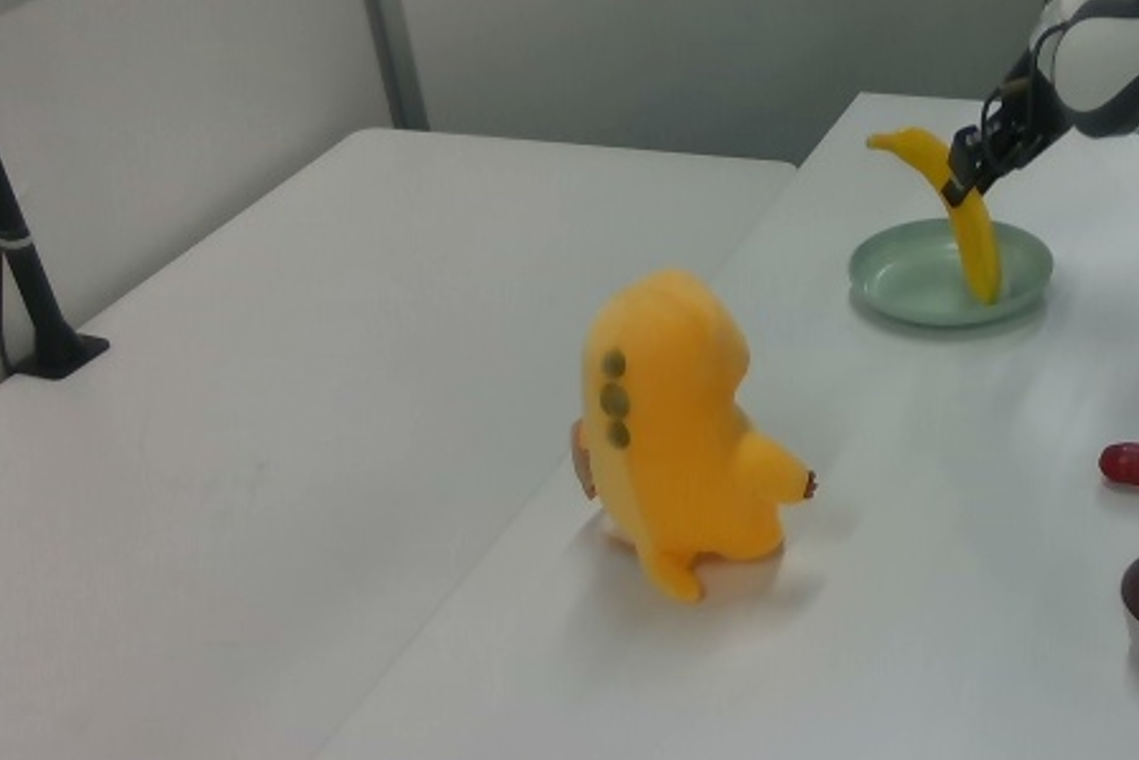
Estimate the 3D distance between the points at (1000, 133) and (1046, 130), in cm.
4.0
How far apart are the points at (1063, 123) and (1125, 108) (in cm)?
20.1
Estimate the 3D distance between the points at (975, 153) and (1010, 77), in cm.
7.1
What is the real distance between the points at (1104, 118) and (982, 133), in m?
0.216
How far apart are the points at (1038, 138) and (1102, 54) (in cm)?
25.6
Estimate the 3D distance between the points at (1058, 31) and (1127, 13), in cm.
15.5
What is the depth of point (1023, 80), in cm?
133.6
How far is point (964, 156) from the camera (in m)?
1.385
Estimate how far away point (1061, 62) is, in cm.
117.3
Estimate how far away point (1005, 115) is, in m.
1.361
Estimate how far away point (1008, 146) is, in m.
1.392
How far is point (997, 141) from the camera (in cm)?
138.0
